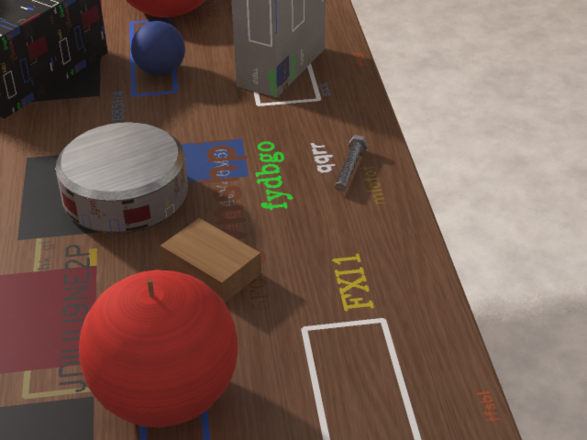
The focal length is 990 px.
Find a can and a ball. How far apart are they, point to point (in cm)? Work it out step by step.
Can: pixel (122, 177), depth ≈ 63.8 cm
Ball: pixel (158, 48), depth ≈ 76.8 cm
Difference in the image plane ≈ 10.6 cm
Depth difference = 76.8 - 63.8 = 13.0 cm
Straight-line distance = √(difference in the image plane² + depth difference²) = √(10.6² + 13.0²) = 16.8 cm
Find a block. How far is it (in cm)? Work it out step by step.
Location: (212, 258)
Edge pixels: (173, 237), (250, 282)
Size in pixels = √((250 - 173)² + (282 - 237)²) = 89 px
Real size ≈ 5.7 cm
Distance from the camera = focal length · real size / size in pixels = 990 · 5.7 / 89 = 63.4 cm
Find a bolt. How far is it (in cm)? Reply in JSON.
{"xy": [350, 161], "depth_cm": 69.1}
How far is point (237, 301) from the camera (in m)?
0.600
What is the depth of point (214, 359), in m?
0.493
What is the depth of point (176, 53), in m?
0.776
